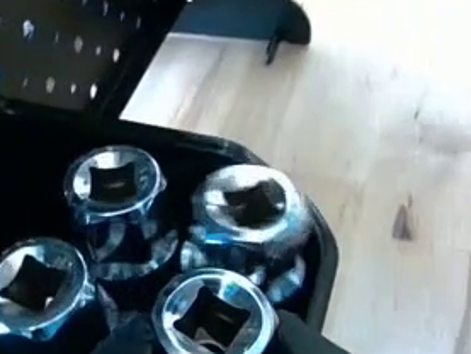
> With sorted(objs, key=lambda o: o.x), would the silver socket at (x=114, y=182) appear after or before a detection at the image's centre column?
Before.
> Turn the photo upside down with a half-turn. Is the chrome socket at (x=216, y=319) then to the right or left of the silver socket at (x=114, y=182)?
Left.
